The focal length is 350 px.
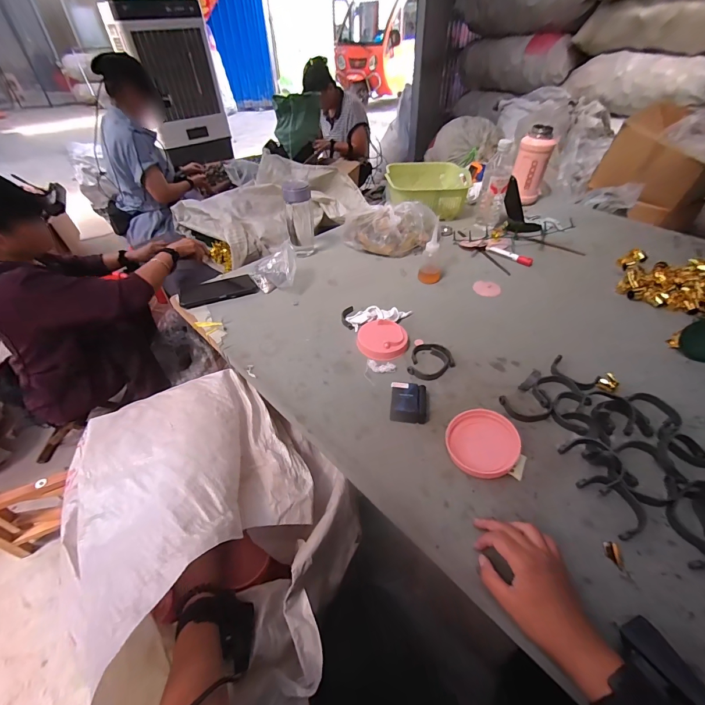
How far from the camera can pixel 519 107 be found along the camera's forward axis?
2213 millimetres

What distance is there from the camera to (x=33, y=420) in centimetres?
118.1

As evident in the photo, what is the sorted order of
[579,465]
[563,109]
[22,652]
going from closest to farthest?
1. [579,465]
2. [22,652]
3. [563,109]

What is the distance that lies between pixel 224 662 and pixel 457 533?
1.067ft

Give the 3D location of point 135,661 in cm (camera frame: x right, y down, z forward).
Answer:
(-24.7, 35.1, 40.1)

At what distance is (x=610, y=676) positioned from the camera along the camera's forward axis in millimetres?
302

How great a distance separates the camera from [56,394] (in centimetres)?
107.9

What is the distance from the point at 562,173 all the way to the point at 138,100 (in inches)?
92.64

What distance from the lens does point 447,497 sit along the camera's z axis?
46.3 centimetres

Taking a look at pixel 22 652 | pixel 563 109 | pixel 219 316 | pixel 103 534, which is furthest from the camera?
pixel 563 109

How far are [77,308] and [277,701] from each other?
3.326ft

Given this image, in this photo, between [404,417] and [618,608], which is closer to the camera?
[618,608]

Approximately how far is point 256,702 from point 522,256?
0.97m

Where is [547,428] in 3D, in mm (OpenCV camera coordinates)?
(299, 117, 540)

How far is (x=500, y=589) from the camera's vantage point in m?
0.37

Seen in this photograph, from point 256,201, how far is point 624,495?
53.95 inches

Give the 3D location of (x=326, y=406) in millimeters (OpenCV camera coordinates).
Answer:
(-42, 89, 574)

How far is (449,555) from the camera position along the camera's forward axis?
1.365 ft

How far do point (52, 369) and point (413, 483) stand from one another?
3.705ft

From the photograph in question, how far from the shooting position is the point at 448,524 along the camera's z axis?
1.445 ft

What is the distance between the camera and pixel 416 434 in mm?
533

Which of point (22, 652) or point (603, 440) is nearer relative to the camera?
point (603, 440)

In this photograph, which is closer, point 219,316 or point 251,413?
point 251,413
